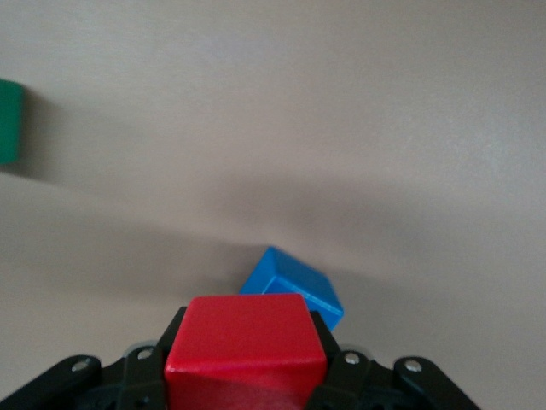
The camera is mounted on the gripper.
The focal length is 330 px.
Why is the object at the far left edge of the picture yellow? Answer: It isn't yellow; the object at the far left edge is green.
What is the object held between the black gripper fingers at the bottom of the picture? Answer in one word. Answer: Block
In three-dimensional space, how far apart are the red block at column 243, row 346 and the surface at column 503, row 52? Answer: approximately 23.6 cm
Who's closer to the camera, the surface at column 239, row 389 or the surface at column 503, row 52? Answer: the surface at column 239, row 389
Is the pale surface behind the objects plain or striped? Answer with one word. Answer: Plain
